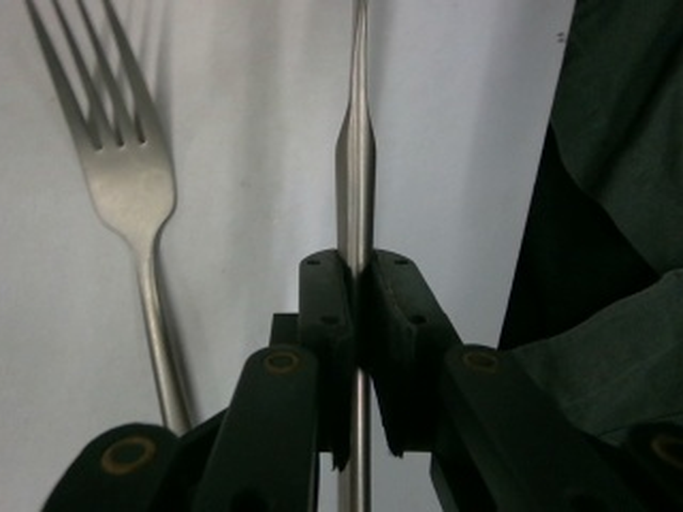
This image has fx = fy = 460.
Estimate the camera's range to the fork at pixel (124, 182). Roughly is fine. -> It's roughly 0.13 metres from the lens.
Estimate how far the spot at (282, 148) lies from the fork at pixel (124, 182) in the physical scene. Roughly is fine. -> Estimated: 0.05 metres.
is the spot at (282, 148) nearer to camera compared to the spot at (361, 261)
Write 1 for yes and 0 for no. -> 0
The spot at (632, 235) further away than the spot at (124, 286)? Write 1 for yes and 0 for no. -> 1
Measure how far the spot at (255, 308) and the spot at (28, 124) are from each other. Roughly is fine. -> The distance is about 0.08 metres.
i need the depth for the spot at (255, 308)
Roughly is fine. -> The camera is 0.14 metres from the spot at (255, 308).
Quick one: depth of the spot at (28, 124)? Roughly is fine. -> About 0.12 metres from the camera.
